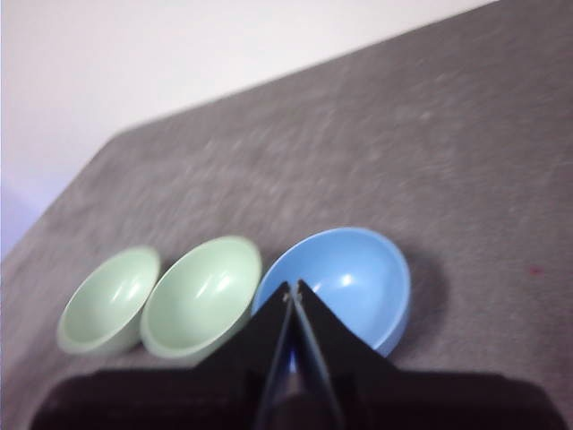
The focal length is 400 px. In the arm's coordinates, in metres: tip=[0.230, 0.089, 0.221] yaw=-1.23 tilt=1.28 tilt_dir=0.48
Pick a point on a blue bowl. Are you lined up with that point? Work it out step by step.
Blue bowl: at (353, 277)
Spot straight below the gripper: below the picture
Offset right in the picture ≈ -0.018 m
Offset up in the picture ≈ 0.167 m
Picture right, in the arm's axes = (cos(yaw), sin(yaw)) = (cos(-1.23), sin(-1.23)) = (0.334, -0.942)
Picture up, in the arm's axes = (-sin(yaw), cos(yaw)) = (0.942, 0.334)
Move = offset right · picture right + offset up · picture up = -0.018 · (0.334, -0.942) + 0.167 · (0.942, 0.334) = (0.151, 0.073) m
Target = tip + move = (0.230, 0.089) + (0.151, 0.073) = (0.381, 0.162) m
Length of the move = √(0.151² + 0.073²) = 0.168 m
Lined up (within 0.02 m)? 0.168 ≥ 0.02, so no
